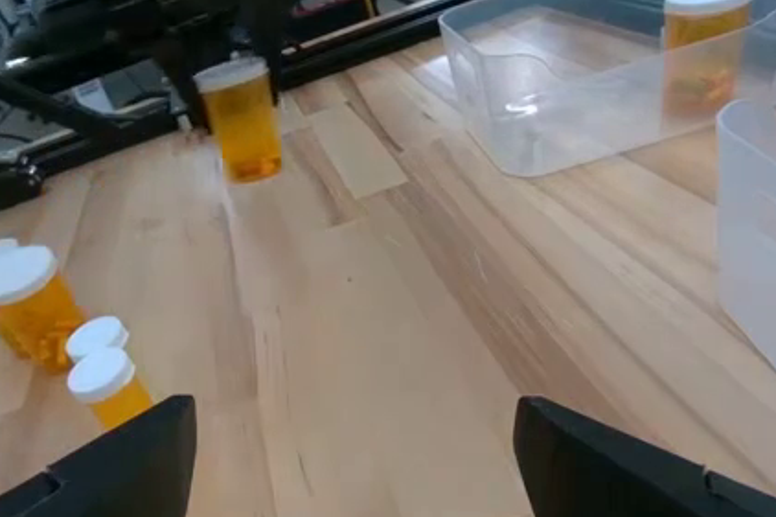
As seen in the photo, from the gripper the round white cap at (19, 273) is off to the left.
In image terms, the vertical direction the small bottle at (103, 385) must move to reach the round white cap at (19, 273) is up.
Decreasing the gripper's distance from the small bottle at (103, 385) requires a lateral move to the left.
